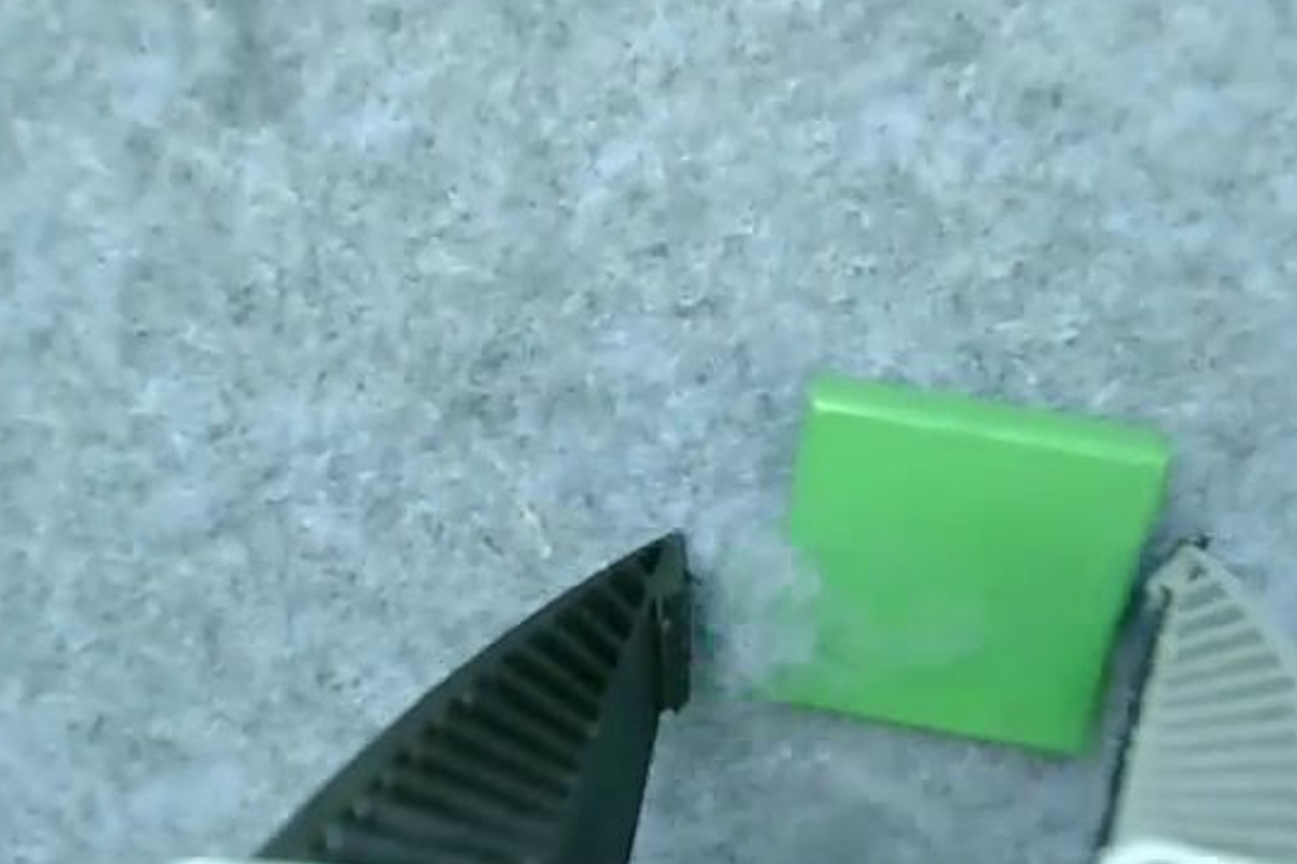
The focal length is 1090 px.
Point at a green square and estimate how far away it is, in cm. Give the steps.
Location: (971, 531)
Edges: (792, 538), (1129, 594)
Size in pixels = sqrt((1129 - 792)**2 + (594 - 538)**2) = 342 px
True size ~ 3.3 cm
Distance from the camera = focal length * true size / size in pixels = 1090 * 3.3 / 342 = 10.5 cm
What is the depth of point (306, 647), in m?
0.13
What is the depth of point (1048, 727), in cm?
11.0
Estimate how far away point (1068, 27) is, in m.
0.10
